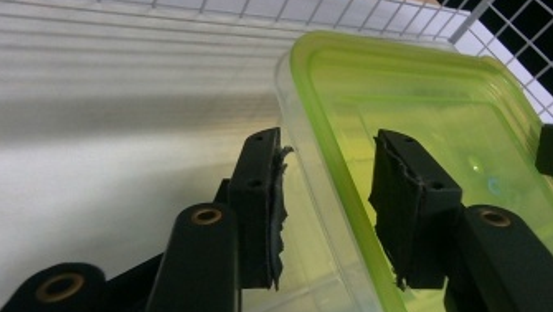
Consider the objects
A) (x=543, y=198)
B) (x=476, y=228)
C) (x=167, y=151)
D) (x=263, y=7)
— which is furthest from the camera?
(x=263, y=7)

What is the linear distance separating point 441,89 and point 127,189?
0.156m

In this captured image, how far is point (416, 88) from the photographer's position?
0.579ft

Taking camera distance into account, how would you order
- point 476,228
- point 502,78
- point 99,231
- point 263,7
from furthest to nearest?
point 263,7, point 502,78, point 99,231, point 476,228

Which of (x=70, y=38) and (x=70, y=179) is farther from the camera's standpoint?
(x=70, y=38)

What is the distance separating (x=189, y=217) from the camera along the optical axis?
69mm

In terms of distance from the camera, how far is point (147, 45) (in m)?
0.169

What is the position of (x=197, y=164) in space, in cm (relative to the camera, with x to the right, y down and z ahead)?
(-3.1, 0.3, 14.3)

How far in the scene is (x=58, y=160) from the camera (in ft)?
0.398

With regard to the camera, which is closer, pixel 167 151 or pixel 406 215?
pixel 406 215

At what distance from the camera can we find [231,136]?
0.159 meters

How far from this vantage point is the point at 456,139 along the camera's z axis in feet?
0.591

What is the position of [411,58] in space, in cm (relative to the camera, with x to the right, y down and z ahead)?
(6.5, -4.6, 16.6)

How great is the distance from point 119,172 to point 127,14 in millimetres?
91

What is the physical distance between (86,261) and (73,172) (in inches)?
1.22

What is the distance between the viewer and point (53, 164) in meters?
0.120

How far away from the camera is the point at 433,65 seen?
17.5 centimetres

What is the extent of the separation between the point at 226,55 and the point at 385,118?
0.290 feet

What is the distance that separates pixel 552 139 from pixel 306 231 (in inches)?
4.91

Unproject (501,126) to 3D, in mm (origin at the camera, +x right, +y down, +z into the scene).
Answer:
(120, -16, 184)

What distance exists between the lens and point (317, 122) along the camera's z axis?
10.1 cm

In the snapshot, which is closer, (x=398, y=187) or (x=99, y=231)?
(x=398, y=187)

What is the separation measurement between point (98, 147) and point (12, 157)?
0.024m
